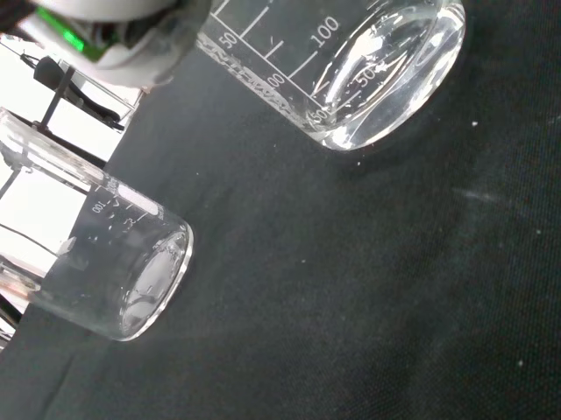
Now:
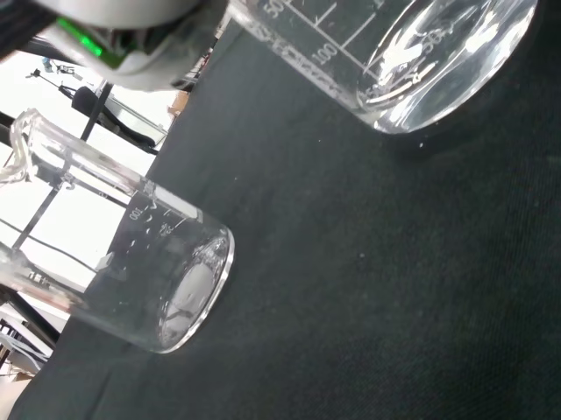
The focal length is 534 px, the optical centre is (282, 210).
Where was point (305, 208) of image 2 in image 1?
[258, 211]
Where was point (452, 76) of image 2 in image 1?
[386, 105]
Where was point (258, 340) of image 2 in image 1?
[209, 333]
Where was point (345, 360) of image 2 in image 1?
[282, 356]
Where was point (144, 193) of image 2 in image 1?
[107, 189]
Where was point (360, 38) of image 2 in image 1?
[305, 70]
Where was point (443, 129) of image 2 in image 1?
[378, 151]
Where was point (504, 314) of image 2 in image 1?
[406, 323]
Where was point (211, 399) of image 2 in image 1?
[166, 385]
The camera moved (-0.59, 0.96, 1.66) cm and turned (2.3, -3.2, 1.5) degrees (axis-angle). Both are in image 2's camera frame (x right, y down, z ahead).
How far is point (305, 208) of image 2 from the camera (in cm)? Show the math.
Same point in image 1: (258, 211)
Lens distortion: small
With the camera's turn undone = (258, 211) rotated by (-2.3, 3.2, -1.5) degrees = (288, 233)
Shift in y = 233 - 208 = 25 px
Pixels from centre = 233 - 210 = 23 px
Depth = (focal length × move down - pixels from centre × move ahead) / shift = (534 × 0.96 - 23 × 1.66) / 25 = (512.64 - 38.18) / 25 = 474.46 / 25 = 19.0 cm
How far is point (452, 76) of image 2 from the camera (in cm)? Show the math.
Same point in image 1: (386, 105)
Lens distortion: small
With the camera's turn undone = (386, 105) rotated by (-2.3, 3.2, -1.5) degrees = (414, 123)
Shift in y = 123 - 76 = 47 px
Pixels from centre = 123 - 210 = -87 px
Depth = (focal length × move down - pixels from centre × move ahead) / shift = (534 × 0.96 - (-87) × 1.66) / 47 = (512.64 - (-144.42)) / 47 = 657.06 / 47 = 14.0 cm
